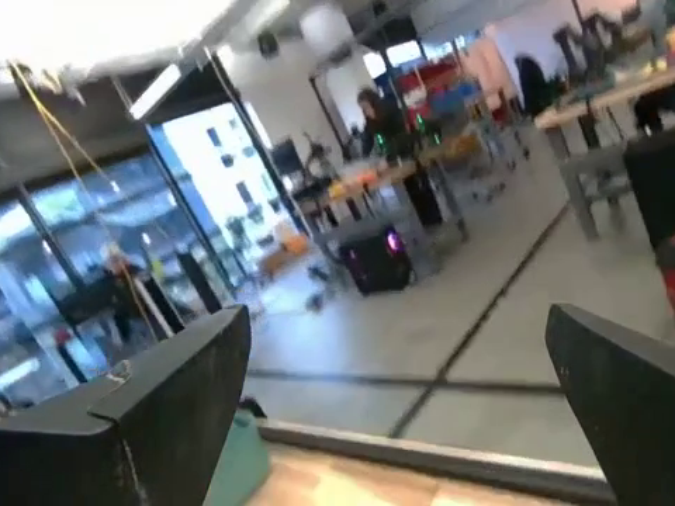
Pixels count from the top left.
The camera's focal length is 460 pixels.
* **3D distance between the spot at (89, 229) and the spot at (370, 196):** 2.654 m.
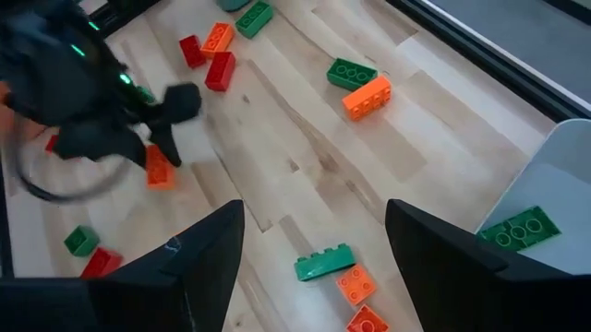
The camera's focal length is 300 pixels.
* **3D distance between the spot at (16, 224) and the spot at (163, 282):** 0.630 m.
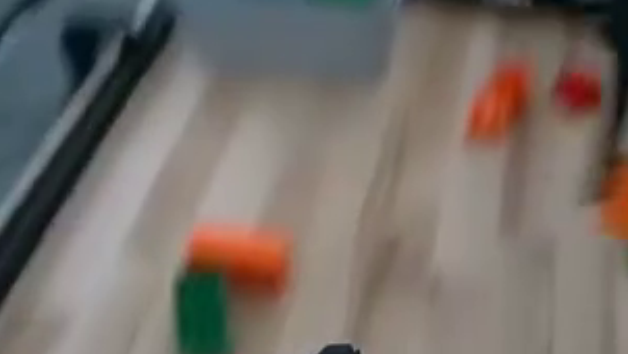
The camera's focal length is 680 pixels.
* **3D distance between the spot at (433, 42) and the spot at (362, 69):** 0.094 m.
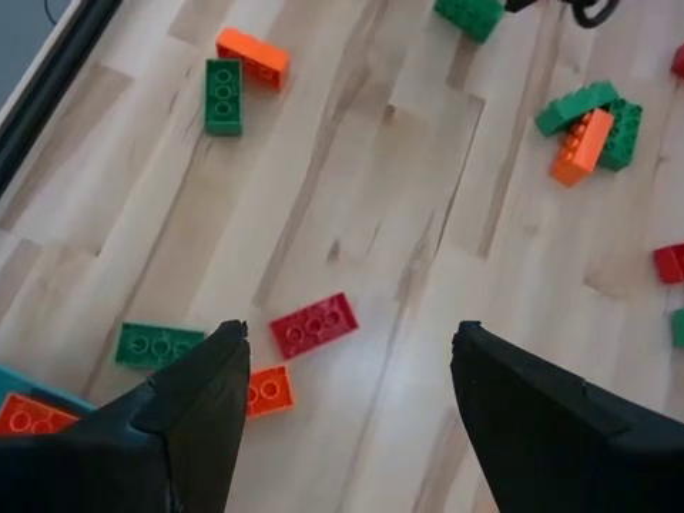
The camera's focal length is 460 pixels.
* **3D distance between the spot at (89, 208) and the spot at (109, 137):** 0.068 m.
